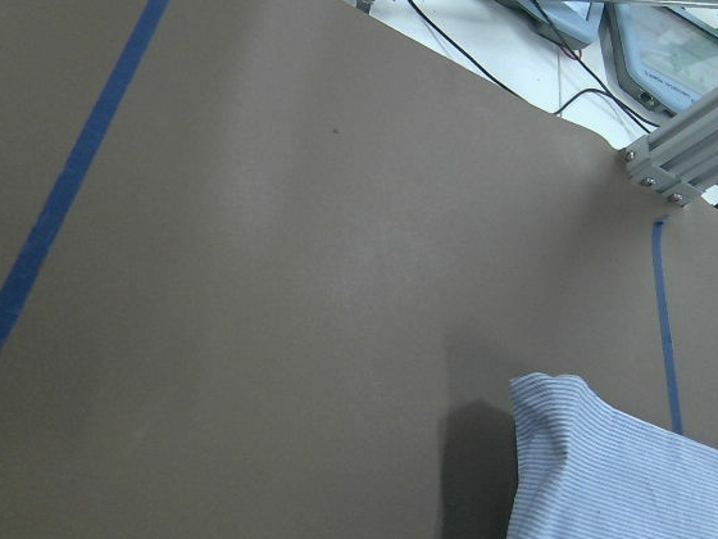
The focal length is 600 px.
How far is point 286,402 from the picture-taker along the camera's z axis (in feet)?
0.918

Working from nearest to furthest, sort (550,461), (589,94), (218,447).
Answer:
(218,447) → (550,461) → (589,94)

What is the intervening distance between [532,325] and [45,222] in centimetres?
27.8

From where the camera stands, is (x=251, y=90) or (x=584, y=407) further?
(x=251, y=90)

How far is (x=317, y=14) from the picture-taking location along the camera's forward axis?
1.322 feet

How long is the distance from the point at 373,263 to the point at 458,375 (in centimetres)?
7.8

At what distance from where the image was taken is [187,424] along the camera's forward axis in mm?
255

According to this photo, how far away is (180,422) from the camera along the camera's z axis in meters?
0.254

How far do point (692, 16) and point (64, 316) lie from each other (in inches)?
38.68

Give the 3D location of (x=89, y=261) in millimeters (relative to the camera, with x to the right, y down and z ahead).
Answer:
(-120, -4, 265)

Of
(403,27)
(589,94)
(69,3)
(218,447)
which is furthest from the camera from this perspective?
(589,94)

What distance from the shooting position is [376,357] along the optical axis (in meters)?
0.313

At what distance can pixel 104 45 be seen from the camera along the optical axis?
316mm

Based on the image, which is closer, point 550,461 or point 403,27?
point 550,461

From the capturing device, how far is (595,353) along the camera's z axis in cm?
39.1

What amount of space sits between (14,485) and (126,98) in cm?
19.2

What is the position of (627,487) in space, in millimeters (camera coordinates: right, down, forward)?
(150, 122, 332)

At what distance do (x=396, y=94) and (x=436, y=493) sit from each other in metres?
0.256

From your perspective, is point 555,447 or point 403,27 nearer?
point 555,447

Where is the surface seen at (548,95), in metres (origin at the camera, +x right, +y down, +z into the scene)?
(0.216, -0.199, 0.688)

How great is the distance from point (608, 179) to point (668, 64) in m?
0.440

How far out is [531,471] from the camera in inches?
11.79

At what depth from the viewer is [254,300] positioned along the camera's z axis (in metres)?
0.294
